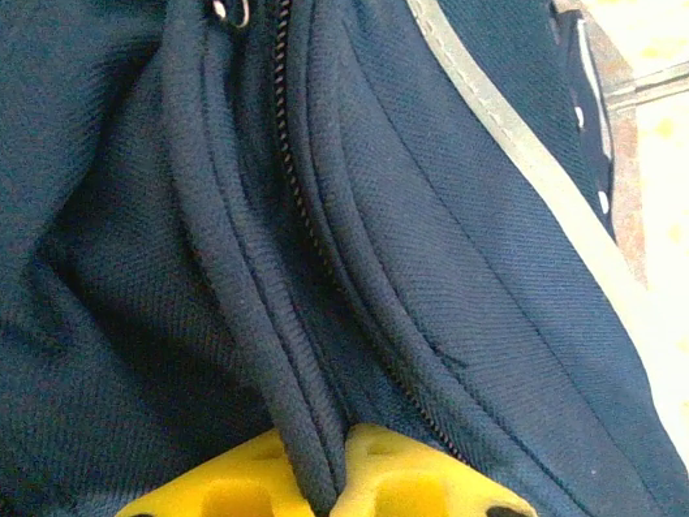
How far does the surface at (328, 504) lie from the point of view of this shot (centimetres)?
=> approximately 6.5 centimetres
Quick one: depth of the surface at (198, 377) (centimetres)?
=> approximately 8.5 centimetres
Report the depth value at the surface at (300, 315). In centimetres, please.
=> approximately 7.6 centimetres
